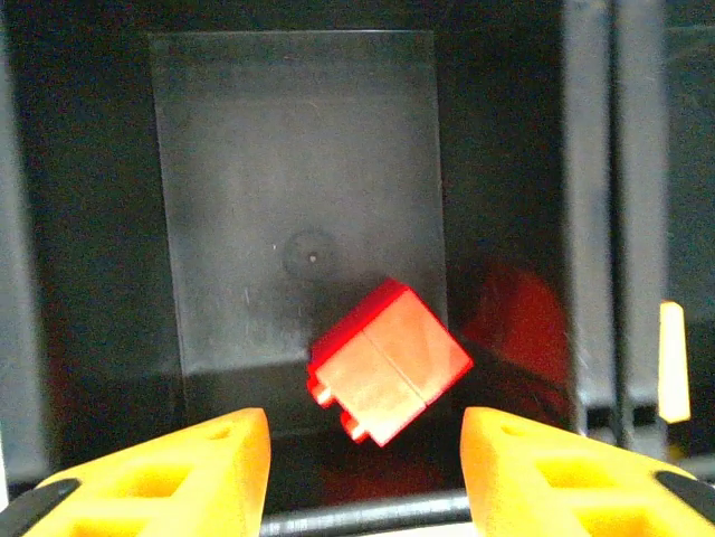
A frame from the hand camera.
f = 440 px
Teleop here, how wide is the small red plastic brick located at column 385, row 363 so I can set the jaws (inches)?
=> Just about 1.5 inches.
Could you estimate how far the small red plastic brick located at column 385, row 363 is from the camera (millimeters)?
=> Its depth is about 132 millimeters.
